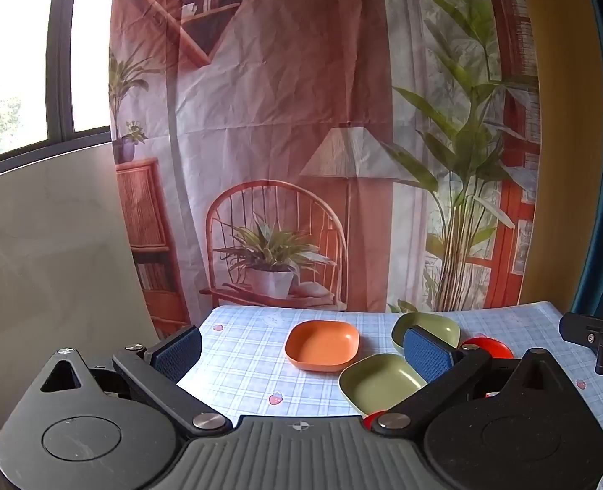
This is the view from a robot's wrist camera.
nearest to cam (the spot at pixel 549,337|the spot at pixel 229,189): The spot at pixel 549,337
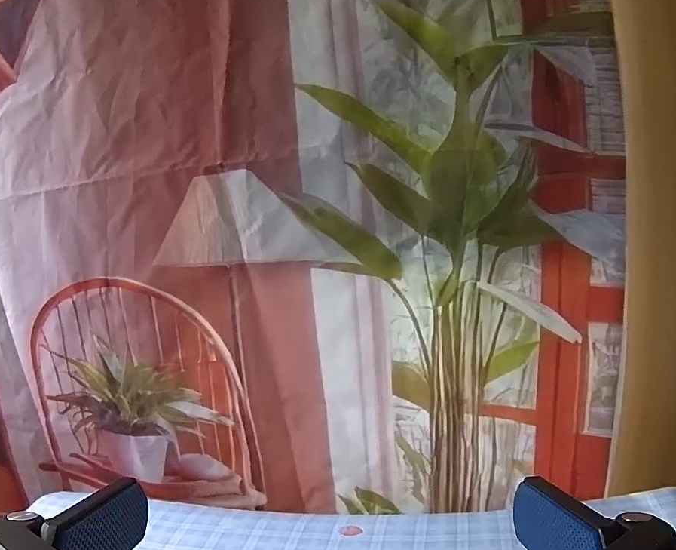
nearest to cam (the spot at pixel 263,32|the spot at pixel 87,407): The spot at pixel 263,32
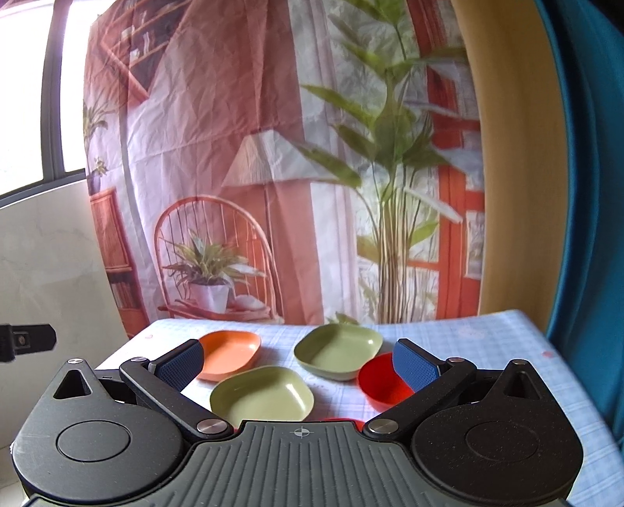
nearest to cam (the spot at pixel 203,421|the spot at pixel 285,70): The spot at pixel 203,421
